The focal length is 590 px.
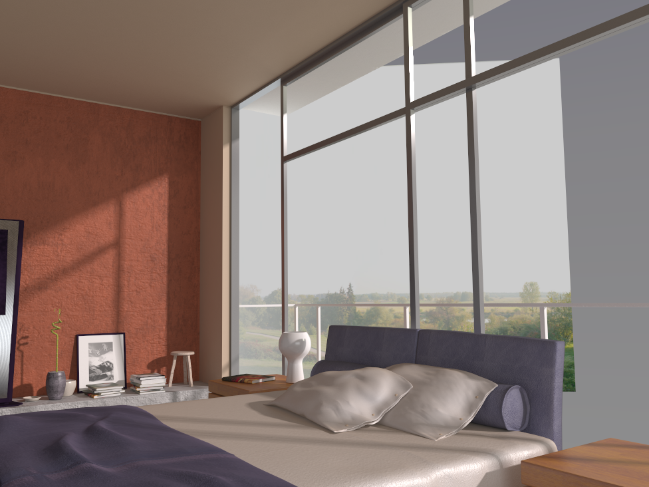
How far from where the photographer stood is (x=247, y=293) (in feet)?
75.7

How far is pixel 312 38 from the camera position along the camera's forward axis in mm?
4625

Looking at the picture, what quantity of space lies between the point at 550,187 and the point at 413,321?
67.2ft

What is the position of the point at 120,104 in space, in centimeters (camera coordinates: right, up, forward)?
(-211, 143, 610)

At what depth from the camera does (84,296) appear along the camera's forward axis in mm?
5769

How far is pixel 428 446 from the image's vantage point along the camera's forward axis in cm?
220

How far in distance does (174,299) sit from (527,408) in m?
4.50

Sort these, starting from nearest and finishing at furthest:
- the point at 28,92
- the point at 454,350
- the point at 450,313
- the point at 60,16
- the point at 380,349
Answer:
the point at 454,350 → the point at 380,349 → the point at 60,16 → the point at 28,92 → the point at 450,313

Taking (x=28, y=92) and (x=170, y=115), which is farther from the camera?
(x=170, y=115)

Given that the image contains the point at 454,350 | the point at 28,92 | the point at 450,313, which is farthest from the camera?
the point at 450,313

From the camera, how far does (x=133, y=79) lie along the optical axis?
17.8 feet

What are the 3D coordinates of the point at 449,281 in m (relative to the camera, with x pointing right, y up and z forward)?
(4.77, -1.46, 22.45)

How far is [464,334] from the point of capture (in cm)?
291

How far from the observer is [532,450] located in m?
2.21

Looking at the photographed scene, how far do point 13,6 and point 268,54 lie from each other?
1882mm

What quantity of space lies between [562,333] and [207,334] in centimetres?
1879

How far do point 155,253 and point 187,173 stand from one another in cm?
95

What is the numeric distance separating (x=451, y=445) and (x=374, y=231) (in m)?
20.8

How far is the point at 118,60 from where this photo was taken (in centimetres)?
500

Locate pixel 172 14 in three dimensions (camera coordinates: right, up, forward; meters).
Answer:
(-1.08, 1.63, 4.20)

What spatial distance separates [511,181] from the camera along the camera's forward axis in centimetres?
2261

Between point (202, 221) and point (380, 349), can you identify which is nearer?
point (380, 349)

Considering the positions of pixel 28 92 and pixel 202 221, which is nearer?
pixel 28 92
